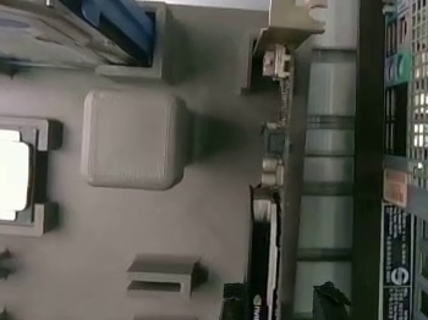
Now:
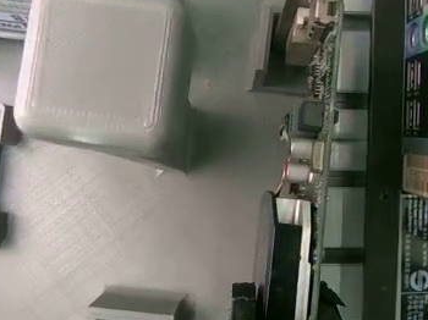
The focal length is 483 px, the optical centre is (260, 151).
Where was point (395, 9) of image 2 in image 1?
[377, 46]
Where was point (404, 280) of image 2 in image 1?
[385, 275]
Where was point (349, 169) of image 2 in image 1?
[339, 180]
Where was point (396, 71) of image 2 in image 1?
[378, 97]
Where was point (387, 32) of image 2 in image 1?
[370, 65]
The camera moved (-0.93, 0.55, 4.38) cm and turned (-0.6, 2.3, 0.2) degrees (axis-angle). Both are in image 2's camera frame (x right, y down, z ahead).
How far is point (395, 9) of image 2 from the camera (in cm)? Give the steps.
Same point in image 1: (377, 46)
Lens distortion: small
Without the rotation = (377, 46) rotated by (0.6, -2.3, -0.2) degrees = (357, 41)
Disparity in x = 357 - 395 = -38 px
Pixels from centre = 357 - 260 = 97 px
Depth = (focal length * move right - pixels from centre * move ahead) / disparity = (483 * (-0.93) - 97 * 4.38) / (-38) = (-449.19 - 424.86) / (-38) = -874.05 / (-38) = 23.0 cm
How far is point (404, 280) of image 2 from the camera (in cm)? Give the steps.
Same point in image 1: (385, 275)
Lens distortion: small
Without the rotation = (385, 275) rotated by (0.6, -2.3, -0.2) degrees = (365, 268)
Disparity in x = 365 - 404 = -39 px
Pixels from centre = 365 - 260 = 105 px
Depth = (focal length * move right - pixels from centre * move ahead) / disparity = (483 * (-0.93) - 105 * 4.38) / (-39) = (-449.19 - 459.9) / (-39) = -909.09 / (-39) = 23.3 cm
